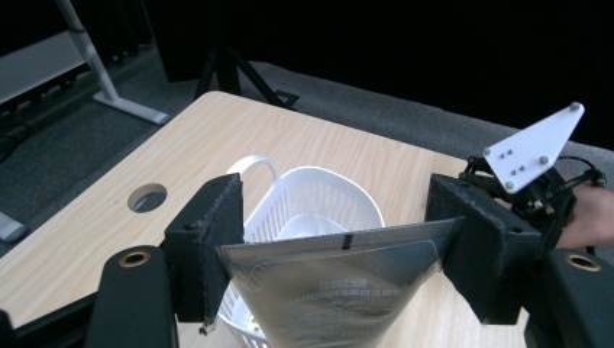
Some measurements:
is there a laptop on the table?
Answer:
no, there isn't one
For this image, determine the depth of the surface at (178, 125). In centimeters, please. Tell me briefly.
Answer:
The surface at (178, 125) sits about 51.4 centimeters away.
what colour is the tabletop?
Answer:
it's a light wood colour, kind of beige.
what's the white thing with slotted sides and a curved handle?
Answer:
it's a plastic basket.
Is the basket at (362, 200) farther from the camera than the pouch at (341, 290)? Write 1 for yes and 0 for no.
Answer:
1
